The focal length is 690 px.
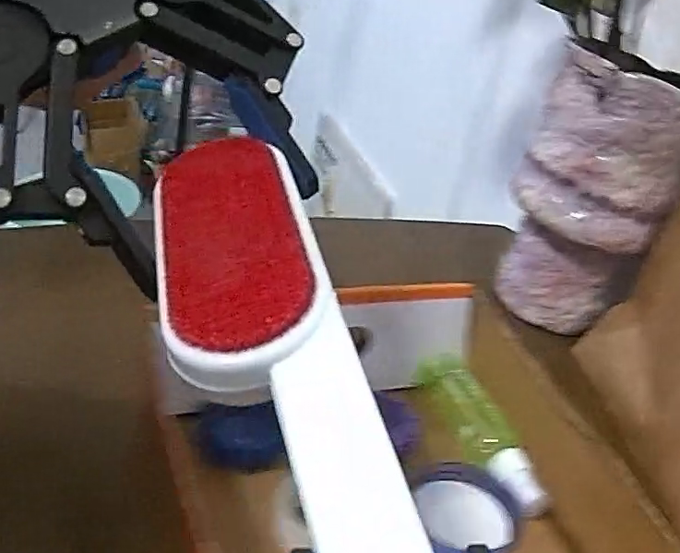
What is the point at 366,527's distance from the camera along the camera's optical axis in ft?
0.433

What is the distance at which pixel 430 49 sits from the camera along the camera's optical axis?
1005 mm

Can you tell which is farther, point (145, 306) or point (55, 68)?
point (145, 306)

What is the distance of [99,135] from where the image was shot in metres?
2.026

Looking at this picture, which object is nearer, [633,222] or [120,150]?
[633,222]

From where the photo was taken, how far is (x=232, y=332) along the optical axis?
193 millimetres

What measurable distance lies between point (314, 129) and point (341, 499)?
1.431 metres

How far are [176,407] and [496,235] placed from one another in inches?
16.72

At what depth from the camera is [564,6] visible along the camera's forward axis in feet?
1.669

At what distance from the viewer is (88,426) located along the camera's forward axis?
1.305 ft

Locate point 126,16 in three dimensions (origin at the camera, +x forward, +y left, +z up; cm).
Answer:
(24.5, 8.2, 10.3)

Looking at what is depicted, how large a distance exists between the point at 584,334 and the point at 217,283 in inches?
17.97

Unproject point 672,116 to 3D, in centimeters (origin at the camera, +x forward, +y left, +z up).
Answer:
(45.9, -24.1, 12.7)

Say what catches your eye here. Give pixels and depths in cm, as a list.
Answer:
- open cardboard box [563, 462]: 38.6 cm
- green bottle [467, 401]: 43.6 cm
- round blue-rimmed lid [467, 510]: 37.8 cm

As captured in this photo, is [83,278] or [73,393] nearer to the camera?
[73,393]

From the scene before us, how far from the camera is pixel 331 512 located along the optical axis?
5.34 inches

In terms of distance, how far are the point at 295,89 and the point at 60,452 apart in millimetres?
1414

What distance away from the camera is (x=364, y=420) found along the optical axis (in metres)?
0.155
